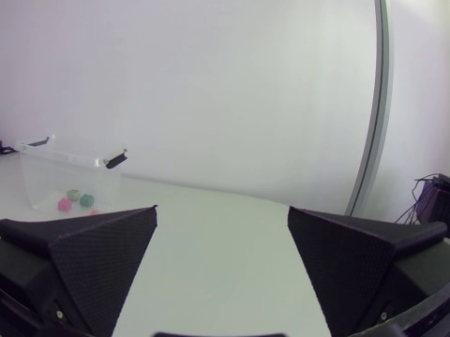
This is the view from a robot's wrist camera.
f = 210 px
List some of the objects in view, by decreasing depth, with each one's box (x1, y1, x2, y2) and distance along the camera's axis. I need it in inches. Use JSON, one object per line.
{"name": "red small object", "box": [58, 198, 71, 212], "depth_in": 16.9}
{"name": "clear plastic bin", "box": [16, 136, 127, 217], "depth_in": 14.6}

